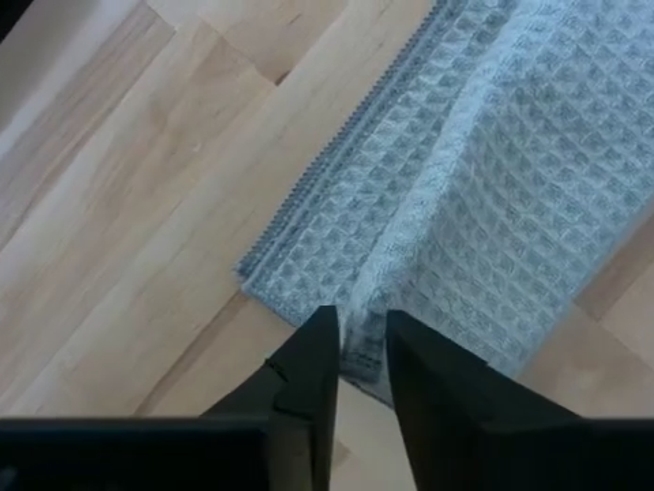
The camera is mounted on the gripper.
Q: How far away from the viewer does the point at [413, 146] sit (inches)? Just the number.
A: 5.9
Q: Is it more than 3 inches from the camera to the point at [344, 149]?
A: yep
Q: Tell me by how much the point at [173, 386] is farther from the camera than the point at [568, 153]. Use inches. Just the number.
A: 1.1
